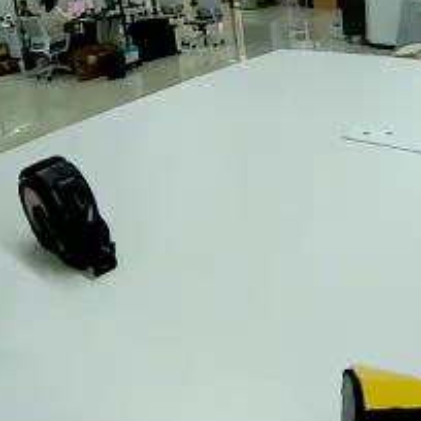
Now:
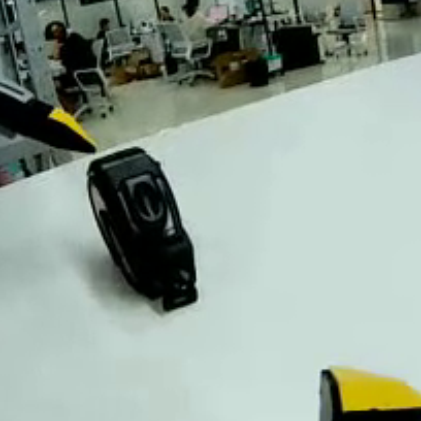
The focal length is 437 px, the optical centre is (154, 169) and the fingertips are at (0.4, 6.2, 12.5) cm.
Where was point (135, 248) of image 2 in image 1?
[67, 233]
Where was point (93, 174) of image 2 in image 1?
[27, 178]
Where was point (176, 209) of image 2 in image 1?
[94, 200]
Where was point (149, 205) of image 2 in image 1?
[78, 199]
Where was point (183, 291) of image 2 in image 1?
[106, 260]
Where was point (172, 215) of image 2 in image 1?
[91, 205]
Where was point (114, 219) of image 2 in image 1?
[49, 212]
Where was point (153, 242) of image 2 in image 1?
[81, 227]
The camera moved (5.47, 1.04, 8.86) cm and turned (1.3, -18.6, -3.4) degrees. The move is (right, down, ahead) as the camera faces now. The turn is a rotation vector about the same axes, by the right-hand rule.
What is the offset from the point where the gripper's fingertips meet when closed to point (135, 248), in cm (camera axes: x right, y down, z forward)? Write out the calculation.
In image 1: (67, 233)
Lens distortion: small
Corrected for the turn = (67, 233) rotated by (-1.3, 18.6, 3.4) degrees = (206, 241)
Shift in x = 206 - 135 = 71 px
Pixels from centre = 206 - 154 = 52 px
Depth = (focal length * move right - pixels from centre * move ahead) / shift = (437 * 5.47 - 52 * 8.86) / 71 = (2390.39 - 460.72) / 71 = 1929.67 / 71 = 27.2 cm
Right of the camera = (x - centre x) * depth / focal length = (135 - 154) * 27.2 / 437 = -1.2 cm
Down from the camera = (y - centre y) * depth / focal length = (248 - 169) * 27.2 / 437 = 4.9 cm
Offset = (right, down, depth) - fingertips = (-1.2, 4.9, 27.2) - (0.4, 6.2, 12.5) = (-1.6, -1.3, 14.7) cm
Between the fingers? no
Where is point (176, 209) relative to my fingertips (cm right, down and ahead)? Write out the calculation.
In image 1: (94, 200)
Lens distortion: small
Corrected for the turn = (94, 200) rotated by (-1.3, 18.6, 3.4) degrees = (235, 211)
Shift in x = 235 - 176 = 59 px
Pixels from centre = 235 - 154 = 81 px
Depth = (focal length * move right - pixels from centre * move ahead) / shift = (437 * 5.47 - 81 * 8.86) / 59 = (2390.39 - 717.66) / 59 = 1672.73 / 59 = 28.4 cm
Right of the camera = (x - centre x) * depth / focal length = (176 - 154) * 28.4 / 437 = 1.4 cm
Down from the camera = (y - centre y) * depth / focal length = (209 - 169) * 28.4 / 437 = 2.6 cm
Offset = (right, down, depth) - fingertips = (1.4, 2.6, 28.4) - (0.4, 6.2, 12.5) = (1.0, -3.6, 15.9) cm
Between the fingers? no
